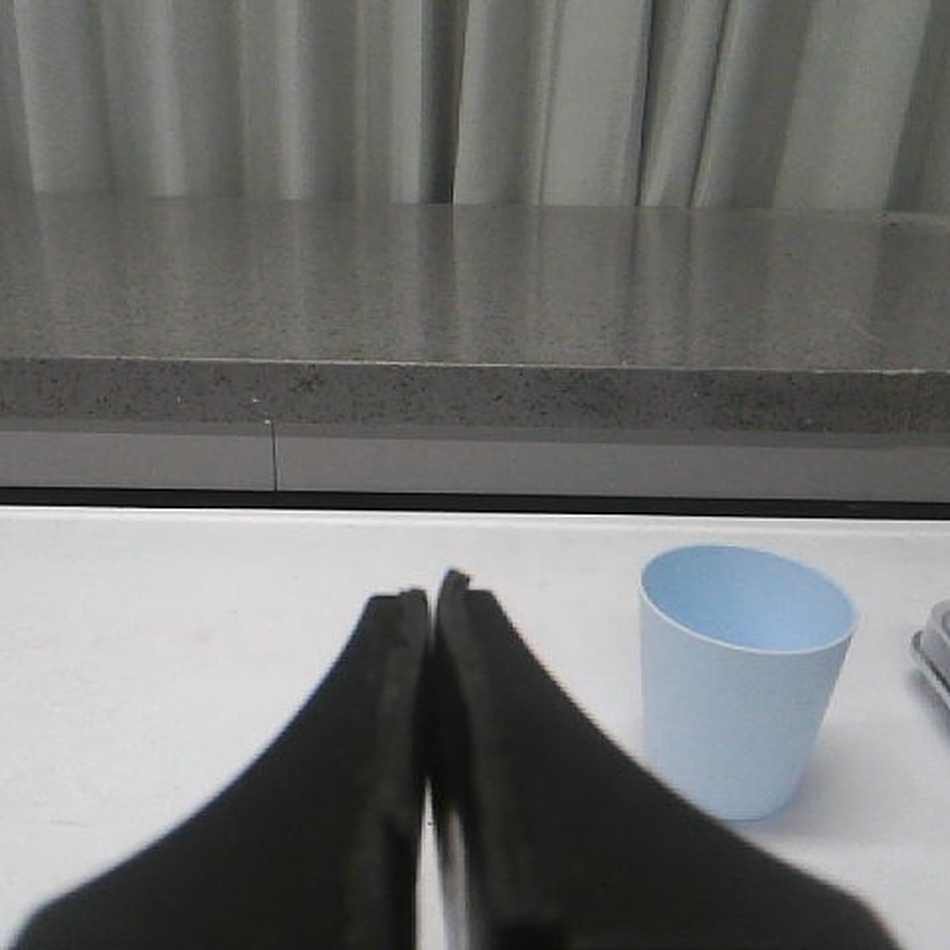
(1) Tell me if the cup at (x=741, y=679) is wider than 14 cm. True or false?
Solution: false
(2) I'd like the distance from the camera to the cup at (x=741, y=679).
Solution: approx. 33.4 cm
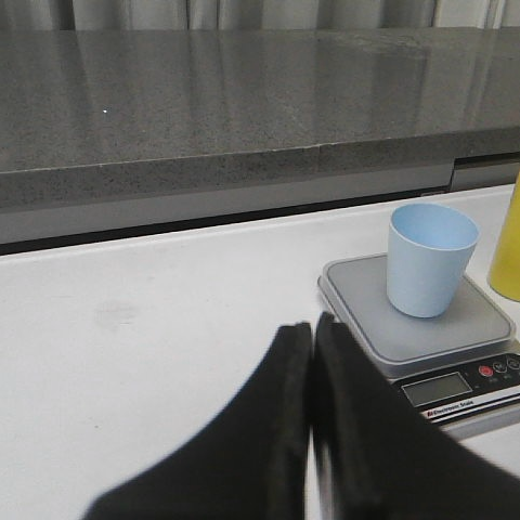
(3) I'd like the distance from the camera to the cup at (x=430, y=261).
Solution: approx. 42.9 cm
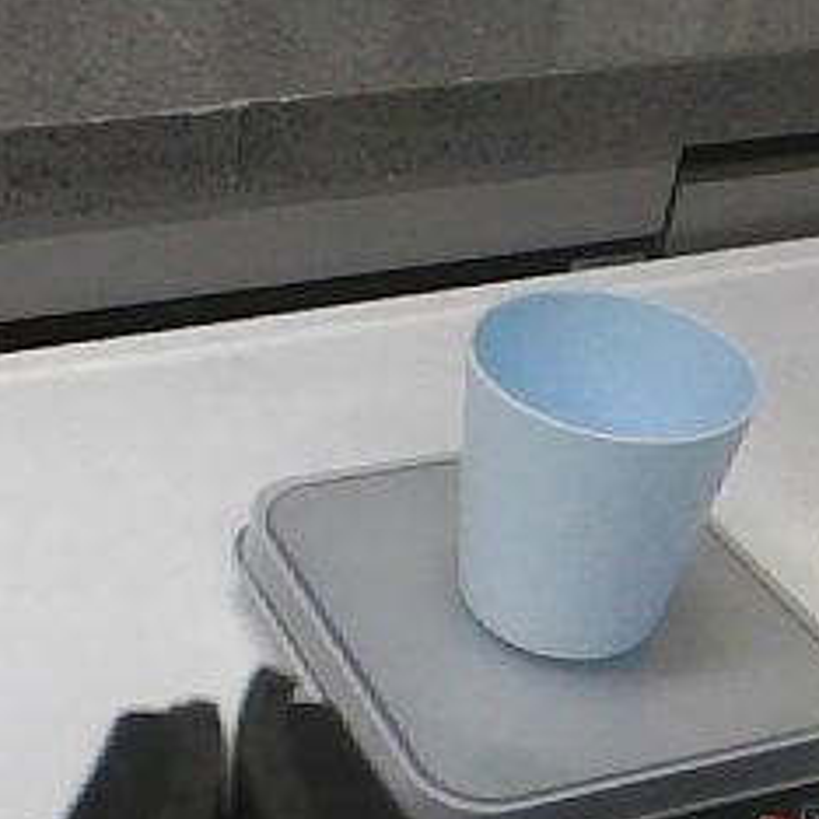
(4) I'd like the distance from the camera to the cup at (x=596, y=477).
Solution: approx. 42.7 cm
